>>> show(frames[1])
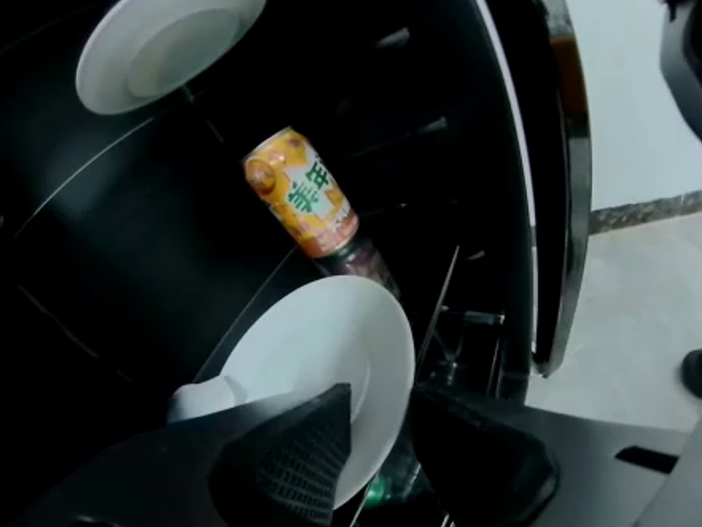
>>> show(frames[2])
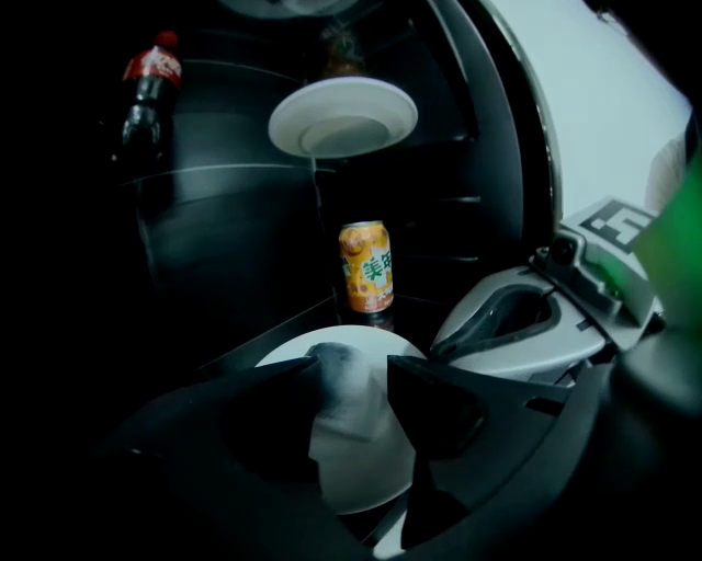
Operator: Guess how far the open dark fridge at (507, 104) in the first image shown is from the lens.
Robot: About 138 millimeters.
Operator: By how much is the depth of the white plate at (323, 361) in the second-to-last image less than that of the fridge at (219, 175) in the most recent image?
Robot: 21 millimeters.
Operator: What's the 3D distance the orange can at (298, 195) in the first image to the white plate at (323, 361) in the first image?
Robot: About 133 millimeters.
